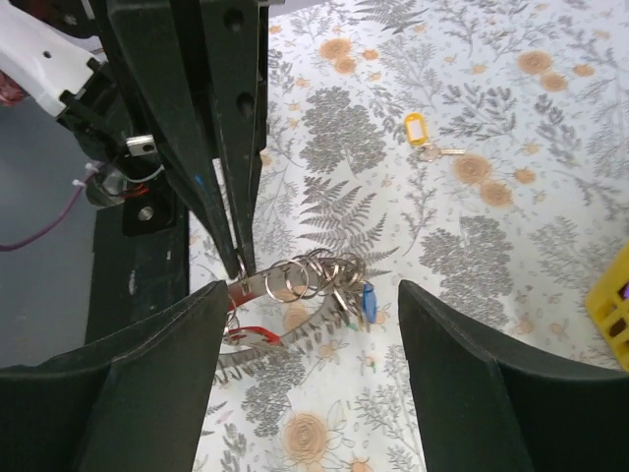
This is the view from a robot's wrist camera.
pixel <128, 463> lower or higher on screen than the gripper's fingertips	lower
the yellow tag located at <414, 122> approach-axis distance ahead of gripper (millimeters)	333
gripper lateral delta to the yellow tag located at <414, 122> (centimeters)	12 to the right
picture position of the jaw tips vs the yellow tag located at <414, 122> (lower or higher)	lower
